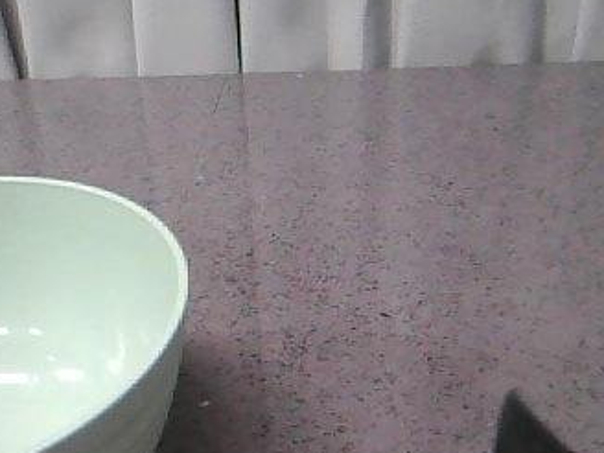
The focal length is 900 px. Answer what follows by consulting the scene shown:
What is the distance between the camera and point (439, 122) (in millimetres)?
675

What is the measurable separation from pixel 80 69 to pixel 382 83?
0.264m

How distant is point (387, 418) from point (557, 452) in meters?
0.294

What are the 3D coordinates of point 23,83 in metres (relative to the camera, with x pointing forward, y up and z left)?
(0.784, 0.127, 0.246)

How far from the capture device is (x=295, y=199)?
0.578m

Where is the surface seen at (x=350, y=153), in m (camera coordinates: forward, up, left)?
(0.636, 0.050, -0.033)

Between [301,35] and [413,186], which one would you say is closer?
[413,186]

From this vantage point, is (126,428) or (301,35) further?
(301,35)

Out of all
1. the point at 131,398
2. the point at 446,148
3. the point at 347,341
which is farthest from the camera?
the point at 446,148

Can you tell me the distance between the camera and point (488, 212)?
0.557 metres

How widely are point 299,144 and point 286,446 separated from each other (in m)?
0.310

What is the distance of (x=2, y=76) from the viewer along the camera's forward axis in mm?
790

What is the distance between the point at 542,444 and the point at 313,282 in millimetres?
383

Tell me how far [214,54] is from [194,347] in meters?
0.393

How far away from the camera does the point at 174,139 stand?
66.8cm

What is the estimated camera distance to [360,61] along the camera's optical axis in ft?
2.558

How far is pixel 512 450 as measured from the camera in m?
0.109

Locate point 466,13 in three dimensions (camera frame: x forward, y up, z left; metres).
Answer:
(0.758, 0.170, -0.130)

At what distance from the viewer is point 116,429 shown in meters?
0.262

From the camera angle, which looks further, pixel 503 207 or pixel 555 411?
pixel 503 207

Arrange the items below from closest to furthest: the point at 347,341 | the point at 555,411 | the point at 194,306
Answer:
the point at 555,411, the point at 347,341, the point at 194,306

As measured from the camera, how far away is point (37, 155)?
65.0 centimetres

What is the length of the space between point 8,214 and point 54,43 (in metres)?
0.427
